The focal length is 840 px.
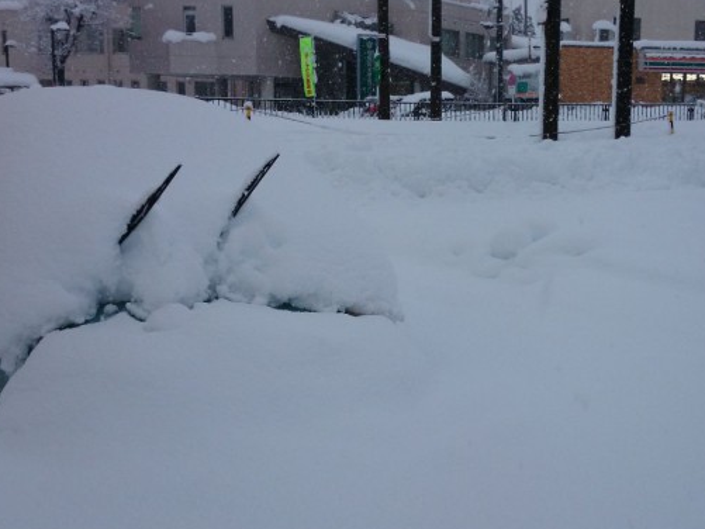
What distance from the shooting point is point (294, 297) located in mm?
4292

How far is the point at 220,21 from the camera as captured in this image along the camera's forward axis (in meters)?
42.3

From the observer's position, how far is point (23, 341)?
3921mm

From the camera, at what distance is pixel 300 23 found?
135 feet

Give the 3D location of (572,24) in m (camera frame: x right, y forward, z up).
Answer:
(14.28, 52.83, 15.65)

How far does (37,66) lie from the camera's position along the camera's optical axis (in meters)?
50.1

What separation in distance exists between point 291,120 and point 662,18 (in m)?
40.3

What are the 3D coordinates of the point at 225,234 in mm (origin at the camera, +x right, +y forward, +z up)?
(-628, 4328, 155)

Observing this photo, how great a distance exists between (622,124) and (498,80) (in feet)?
73.7

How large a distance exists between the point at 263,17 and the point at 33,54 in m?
15.6

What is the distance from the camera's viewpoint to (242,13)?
137 feet

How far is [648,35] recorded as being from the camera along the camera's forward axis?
5157 cm

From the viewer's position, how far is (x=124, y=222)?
4.04m

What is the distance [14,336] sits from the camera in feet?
12.8

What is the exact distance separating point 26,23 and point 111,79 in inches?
245

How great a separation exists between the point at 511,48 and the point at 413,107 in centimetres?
2935

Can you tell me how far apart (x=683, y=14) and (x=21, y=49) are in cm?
4022

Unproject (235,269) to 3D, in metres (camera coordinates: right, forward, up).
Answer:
(-0.57, 4.26, -0.02)
